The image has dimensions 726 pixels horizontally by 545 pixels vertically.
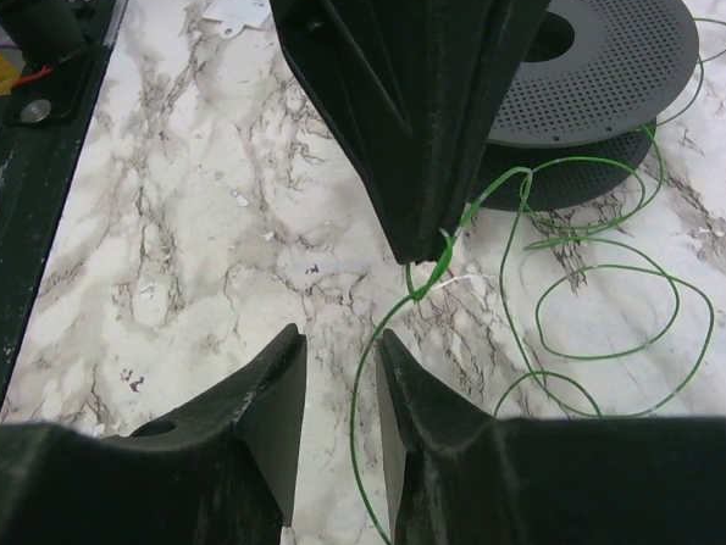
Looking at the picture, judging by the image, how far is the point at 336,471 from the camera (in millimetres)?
265

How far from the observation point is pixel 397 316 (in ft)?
1.004

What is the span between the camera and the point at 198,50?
0.467 m

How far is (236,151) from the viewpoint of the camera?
0.394 meters

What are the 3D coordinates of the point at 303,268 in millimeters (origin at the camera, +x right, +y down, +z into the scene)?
(-42, -2, 332)

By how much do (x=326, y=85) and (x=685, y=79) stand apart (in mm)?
255

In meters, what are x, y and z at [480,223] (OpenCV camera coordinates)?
(0.081, -0.034, 0.332)

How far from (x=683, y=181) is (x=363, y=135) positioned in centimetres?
29.2

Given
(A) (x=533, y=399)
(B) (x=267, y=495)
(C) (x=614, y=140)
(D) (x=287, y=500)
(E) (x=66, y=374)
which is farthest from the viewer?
(C) (x=614, y=140)

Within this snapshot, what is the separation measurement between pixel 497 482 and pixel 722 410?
299mm

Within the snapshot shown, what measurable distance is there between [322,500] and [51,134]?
1.321 ft

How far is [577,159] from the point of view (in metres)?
0.346

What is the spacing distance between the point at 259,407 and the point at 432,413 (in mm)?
31

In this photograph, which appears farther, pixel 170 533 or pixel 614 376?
pixel 614 376

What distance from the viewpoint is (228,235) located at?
35.3 centimetres

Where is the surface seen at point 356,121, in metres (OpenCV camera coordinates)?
(-0.002, -0.044, 0.141)

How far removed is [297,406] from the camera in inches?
4.98

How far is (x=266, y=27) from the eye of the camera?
18.44 inches

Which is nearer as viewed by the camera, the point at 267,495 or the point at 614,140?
the point at 267,495

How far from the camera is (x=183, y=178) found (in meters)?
0.386

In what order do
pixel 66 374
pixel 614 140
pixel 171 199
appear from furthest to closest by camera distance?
pixel 171 199 > pixel 614 140 > pixel 66 374

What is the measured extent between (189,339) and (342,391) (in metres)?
0.110

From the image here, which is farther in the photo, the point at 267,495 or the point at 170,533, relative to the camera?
the point at 267,495
